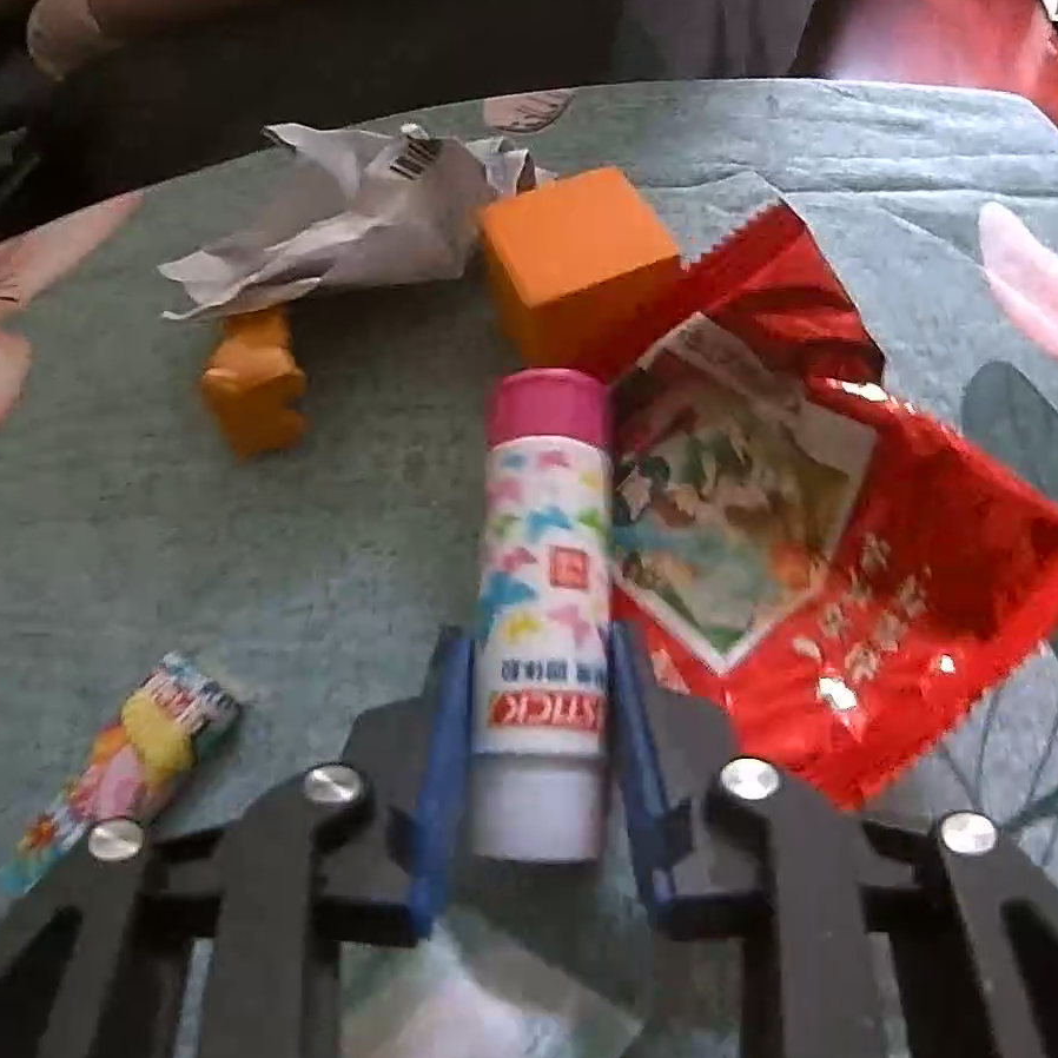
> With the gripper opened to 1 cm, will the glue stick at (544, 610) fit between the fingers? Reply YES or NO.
NO
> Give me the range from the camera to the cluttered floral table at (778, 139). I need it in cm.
22.0
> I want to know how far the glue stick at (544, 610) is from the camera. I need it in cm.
11.3
